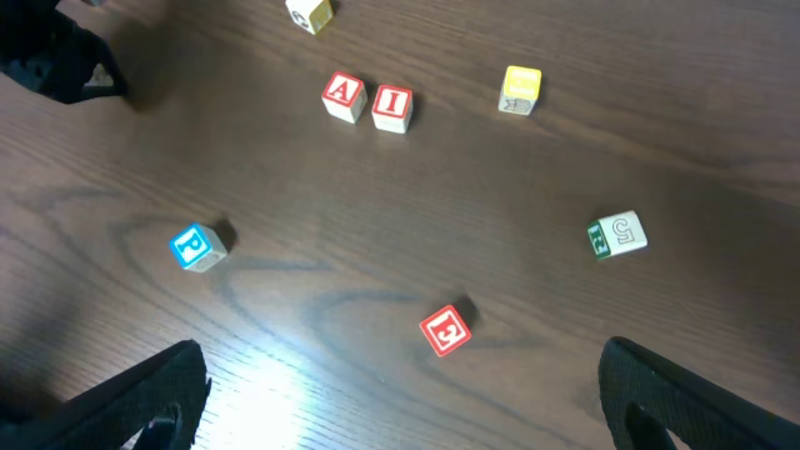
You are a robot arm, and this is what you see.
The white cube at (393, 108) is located 30 centimeters from the end effector's fingertips.
